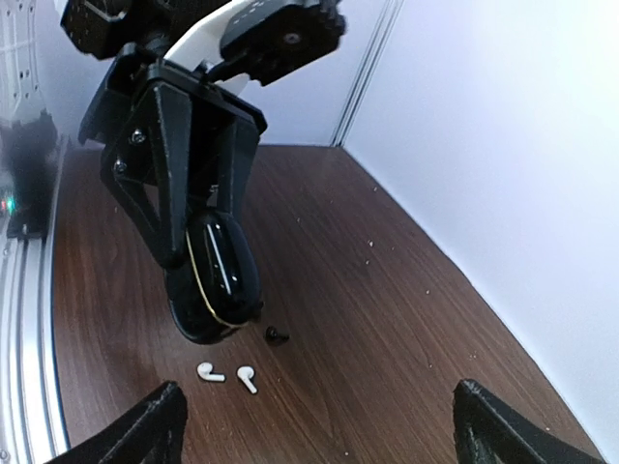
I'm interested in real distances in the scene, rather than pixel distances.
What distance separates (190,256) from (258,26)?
0.316ft

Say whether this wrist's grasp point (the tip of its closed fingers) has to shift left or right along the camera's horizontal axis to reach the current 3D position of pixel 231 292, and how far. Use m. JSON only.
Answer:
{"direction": "left", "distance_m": 0.030}

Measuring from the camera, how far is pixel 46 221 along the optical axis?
37.9cm

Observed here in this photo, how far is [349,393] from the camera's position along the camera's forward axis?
36.4cm

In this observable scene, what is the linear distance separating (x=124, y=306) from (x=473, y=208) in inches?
25.36

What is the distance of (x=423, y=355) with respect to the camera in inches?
17.40

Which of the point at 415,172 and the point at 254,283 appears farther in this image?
the point at 415,172

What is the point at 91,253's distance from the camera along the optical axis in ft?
1.250

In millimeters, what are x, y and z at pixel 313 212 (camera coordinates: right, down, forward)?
(-1, -34, 621)

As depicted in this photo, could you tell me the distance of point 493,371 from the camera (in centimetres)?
45.4

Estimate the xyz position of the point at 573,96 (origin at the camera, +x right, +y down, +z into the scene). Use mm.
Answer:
(461, -239, 423)

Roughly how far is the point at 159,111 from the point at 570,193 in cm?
62.0

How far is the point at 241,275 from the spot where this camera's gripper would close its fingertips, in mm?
51

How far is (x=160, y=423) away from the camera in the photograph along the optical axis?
0.074m

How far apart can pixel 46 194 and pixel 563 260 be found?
89.8cm

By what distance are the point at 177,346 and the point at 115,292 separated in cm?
11.0

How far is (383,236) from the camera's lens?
0.638 metres

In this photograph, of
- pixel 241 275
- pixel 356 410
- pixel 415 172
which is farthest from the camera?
pixel 415 172

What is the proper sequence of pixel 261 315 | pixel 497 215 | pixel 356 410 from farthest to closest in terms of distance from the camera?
pixel 497 215
pixel 261 315
pixel 356 410

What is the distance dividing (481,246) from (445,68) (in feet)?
1.313

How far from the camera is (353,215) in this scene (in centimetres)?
65.8

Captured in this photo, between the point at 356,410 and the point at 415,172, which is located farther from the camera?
the point at 415,172

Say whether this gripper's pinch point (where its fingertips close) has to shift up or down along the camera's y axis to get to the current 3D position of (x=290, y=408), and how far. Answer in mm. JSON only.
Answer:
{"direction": "down", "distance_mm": 144}

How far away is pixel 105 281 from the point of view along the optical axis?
0.361 metres

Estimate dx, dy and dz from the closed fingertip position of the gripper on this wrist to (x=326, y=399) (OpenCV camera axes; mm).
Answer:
(13, 145, 258)

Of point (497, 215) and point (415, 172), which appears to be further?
point (415, 172)

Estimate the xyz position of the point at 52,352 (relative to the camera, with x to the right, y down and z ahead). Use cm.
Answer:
(-29.0, 13.6, 26.6)
